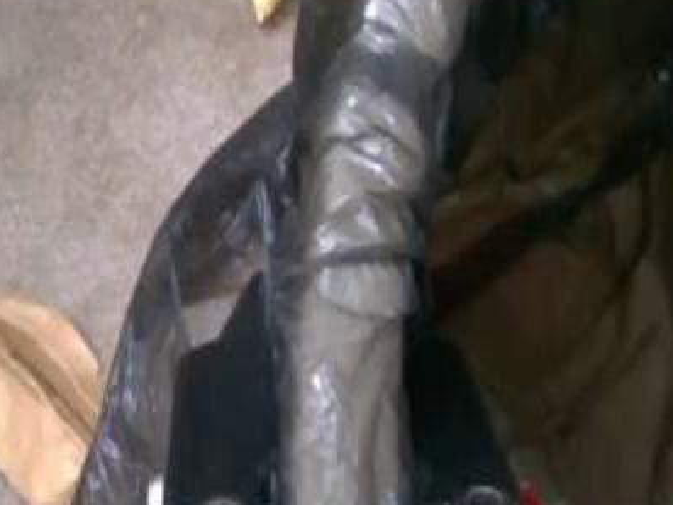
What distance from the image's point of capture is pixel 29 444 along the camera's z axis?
1.921 ft

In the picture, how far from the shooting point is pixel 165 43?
0.856m

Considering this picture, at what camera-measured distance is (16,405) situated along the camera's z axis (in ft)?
1.955

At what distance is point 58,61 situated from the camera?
2.735 feet

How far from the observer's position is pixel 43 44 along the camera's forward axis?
0.849 meters
